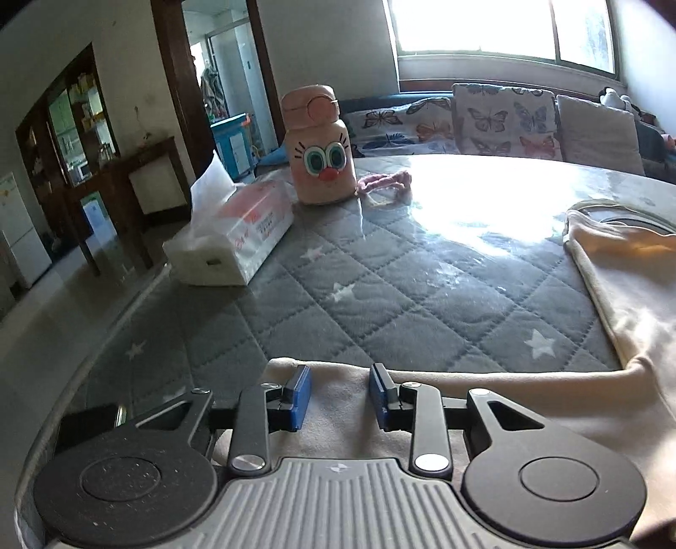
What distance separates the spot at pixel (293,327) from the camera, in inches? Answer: 8.7 inches
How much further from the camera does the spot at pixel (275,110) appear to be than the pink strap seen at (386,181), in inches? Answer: 56.6 inches
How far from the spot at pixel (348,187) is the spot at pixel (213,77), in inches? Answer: 160.0 inches
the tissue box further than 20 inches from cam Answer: no
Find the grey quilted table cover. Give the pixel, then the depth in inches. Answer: (380,296), 9.1 inches
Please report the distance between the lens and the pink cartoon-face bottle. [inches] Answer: 13.4 inches
